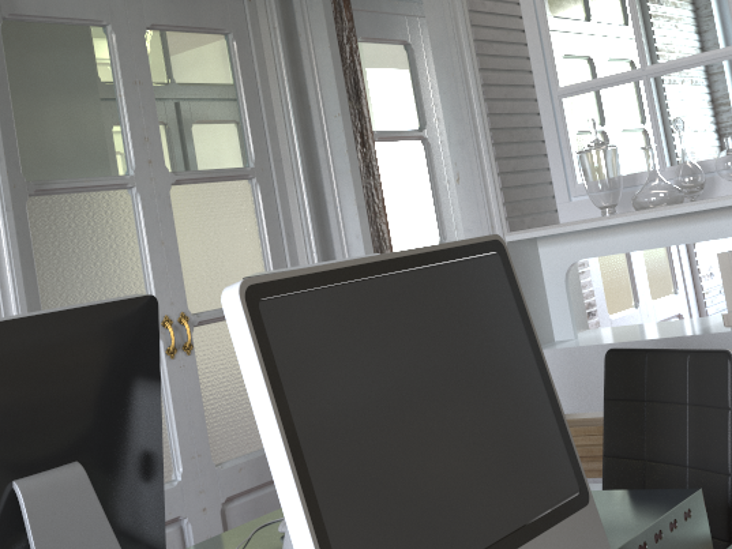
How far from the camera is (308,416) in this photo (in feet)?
3.59

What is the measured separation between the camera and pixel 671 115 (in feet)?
11.8

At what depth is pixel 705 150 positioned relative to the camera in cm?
354

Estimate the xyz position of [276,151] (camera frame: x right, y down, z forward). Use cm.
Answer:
(-29, -39, 382)

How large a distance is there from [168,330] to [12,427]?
182 centimetres

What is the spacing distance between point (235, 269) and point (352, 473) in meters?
2.56

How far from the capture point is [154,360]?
178 centimetres

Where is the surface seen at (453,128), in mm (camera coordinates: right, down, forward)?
(263, -440, 3618)

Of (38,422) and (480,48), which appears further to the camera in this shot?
(480,48)

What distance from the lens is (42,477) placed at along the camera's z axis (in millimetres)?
1585

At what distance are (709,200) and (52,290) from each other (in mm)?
1727

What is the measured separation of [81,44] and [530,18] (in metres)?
1.42

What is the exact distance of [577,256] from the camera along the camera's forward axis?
3646 millimetres

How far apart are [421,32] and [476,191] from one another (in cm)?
126

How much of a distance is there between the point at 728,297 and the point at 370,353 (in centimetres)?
253

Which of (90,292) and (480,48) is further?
(480,48)

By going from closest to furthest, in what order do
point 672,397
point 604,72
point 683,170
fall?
point 672,397 → point 683,170 → point 604,72

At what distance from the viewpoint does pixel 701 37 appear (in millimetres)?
3509

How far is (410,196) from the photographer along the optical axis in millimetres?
4445

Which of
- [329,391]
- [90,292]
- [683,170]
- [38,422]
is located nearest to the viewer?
[329,391]

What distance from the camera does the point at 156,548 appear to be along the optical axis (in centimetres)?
180

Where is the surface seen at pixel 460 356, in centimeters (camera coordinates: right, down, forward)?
(10, 9, 131)

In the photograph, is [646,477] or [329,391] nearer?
[329,391]
